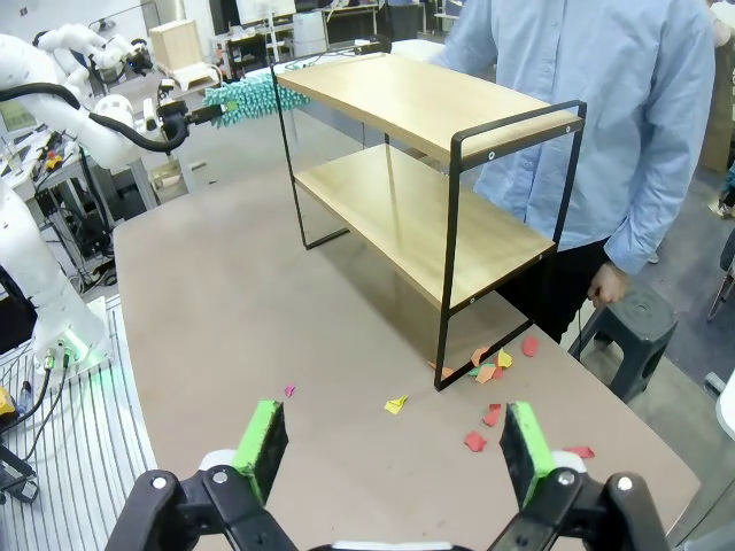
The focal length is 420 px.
Operator: What depth would a depth sensor at the camera report for the spot at [716, 395] (inches)? Tell me briefly.
Robot: 49.4 inches from the camera.
Operator: What depth would a depth sensor at the camera report for the shelf @ [425, 103] (inches)? Tell me briefly.
Robot: 16.8 inches from the camera.
Operator: What depth would a depth sensor at the camera report for the stool @ [632, 333] (inches)? Tell me briefly.
Robot: 42.4 inches from the camera.
Operator: What depth would a depth sensor at the camera report for the spot at [105, 429] (inches)? Tell me briefly.
Robot: 26.5 inches from the camera.
